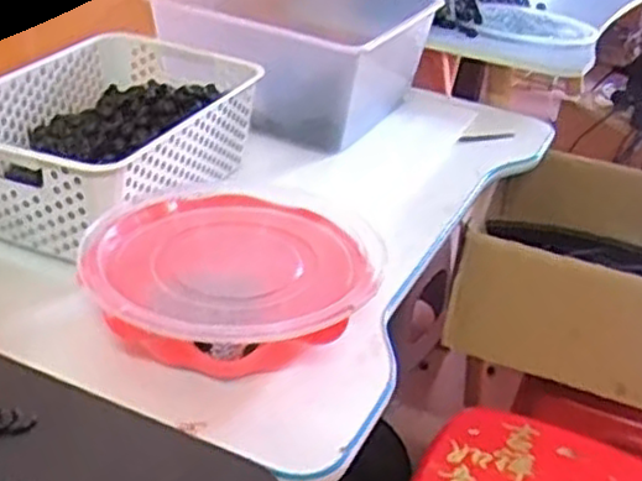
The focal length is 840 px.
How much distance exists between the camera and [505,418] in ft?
3.175

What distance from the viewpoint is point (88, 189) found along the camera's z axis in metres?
0.716

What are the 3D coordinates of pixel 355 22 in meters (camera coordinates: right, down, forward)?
(0.050, -0.314, 1.220)

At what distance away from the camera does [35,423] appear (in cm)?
46.5

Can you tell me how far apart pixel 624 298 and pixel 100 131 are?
1.902ft

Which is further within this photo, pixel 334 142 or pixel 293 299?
pixel 334 142

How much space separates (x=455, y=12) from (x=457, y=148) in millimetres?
323

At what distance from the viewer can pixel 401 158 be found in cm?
102.3

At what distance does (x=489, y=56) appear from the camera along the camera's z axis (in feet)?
4.073

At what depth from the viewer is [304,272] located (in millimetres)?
686

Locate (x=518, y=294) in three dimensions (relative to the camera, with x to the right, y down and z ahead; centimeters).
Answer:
(22.5, 6.2, 95.6)

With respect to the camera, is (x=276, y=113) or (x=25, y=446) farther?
(x=276, y=113)

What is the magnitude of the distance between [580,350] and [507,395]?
1.720 feet

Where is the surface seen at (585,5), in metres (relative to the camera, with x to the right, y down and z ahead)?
(0.524, -0.465, 1.664)

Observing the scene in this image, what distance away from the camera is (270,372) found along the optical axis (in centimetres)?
66.7

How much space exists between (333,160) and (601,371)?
392mm

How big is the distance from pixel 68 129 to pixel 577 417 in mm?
713

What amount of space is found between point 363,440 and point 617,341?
0.436m

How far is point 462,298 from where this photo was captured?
1010 mm

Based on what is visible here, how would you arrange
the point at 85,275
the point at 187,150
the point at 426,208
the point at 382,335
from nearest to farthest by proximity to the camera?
the point at 85,275
the point at 382,335
the point at 187,150
the point at 426,208

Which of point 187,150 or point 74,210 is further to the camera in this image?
point 187,150

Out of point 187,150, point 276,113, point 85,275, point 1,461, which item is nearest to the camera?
point 1,461

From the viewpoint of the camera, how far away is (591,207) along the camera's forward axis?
1.227 meters
